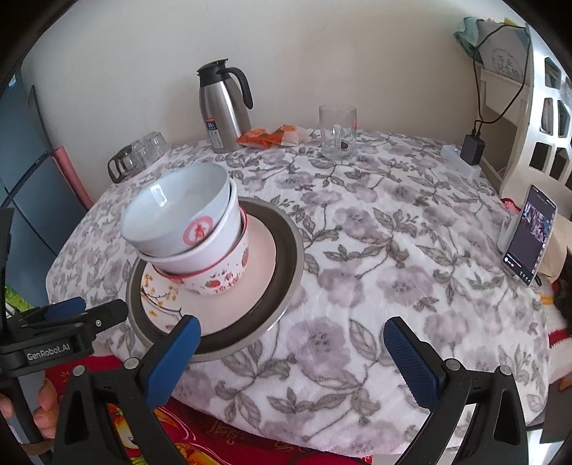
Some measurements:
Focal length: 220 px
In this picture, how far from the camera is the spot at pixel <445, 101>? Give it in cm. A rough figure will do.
40 centimeters

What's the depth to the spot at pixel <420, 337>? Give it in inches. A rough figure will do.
8 inches

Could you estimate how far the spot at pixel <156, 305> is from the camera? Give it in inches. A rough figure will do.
9 inches

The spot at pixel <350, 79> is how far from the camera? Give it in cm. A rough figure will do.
46 centimeters

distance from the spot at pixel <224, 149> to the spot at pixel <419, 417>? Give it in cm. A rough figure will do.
69 centimeters

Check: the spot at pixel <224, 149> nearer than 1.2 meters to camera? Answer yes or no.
yes

